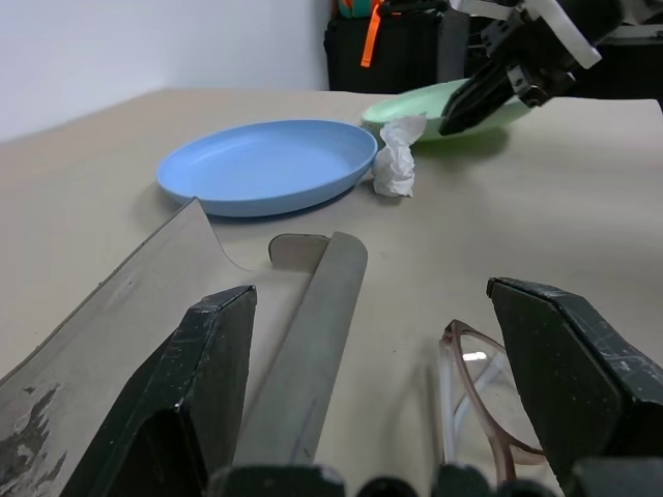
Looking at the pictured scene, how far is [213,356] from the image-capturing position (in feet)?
0.231

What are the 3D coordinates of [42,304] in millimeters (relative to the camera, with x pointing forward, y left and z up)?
(243, 175, -33)

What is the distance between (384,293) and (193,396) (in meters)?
0.171

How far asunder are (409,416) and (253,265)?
133 mm

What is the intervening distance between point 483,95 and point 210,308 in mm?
305

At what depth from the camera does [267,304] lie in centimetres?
21.9

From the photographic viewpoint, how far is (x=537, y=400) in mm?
81

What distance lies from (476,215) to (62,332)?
251 millimetres

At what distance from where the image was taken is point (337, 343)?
17.1 centimetres

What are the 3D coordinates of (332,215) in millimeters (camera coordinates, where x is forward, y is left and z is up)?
(303, 0, 25)

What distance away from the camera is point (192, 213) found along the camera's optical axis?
21.5 cm

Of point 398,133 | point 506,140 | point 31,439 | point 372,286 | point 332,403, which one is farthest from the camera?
point 506,140

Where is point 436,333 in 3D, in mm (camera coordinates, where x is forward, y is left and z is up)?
(198, -50, -41)

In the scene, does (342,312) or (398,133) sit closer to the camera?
(342,312)

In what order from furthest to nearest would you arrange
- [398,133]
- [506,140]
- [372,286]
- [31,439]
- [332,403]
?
[506,140] > [398,133] > [372,286] > [332,403] > [31,439]

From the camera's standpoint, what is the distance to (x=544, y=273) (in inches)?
9.09

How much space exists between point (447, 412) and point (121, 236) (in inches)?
10.33

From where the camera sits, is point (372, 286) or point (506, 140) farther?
point (506, 140)

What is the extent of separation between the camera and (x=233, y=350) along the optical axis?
0.275 feet

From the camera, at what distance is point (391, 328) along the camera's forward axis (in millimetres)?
203

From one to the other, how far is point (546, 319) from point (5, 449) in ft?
0.479

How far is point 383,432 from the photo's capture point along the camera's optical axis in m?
0.157

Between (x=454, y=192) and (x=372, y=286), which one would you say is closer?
(x=372, y=286)
